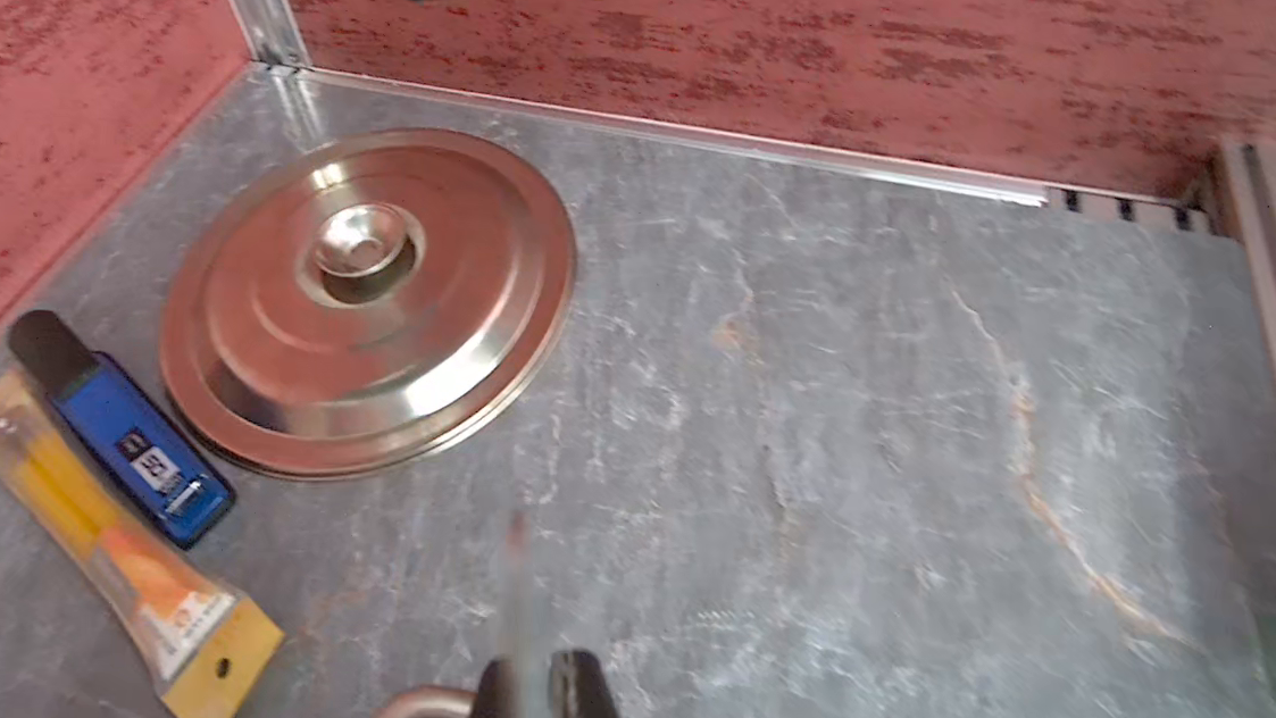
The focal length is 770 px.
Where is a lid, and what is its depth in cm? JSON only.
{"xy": [464, 315], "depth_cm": 44.9}
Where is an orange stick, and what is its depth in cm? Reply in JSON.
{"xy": [122, 559], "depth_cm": 37.1}
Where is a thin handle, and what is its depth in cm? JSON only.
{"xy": [520, 595], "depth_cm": 35.5}
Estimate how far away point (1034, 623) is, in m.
0.33
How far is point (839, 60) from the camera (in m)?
0.54
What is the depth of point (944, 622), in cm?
33.0
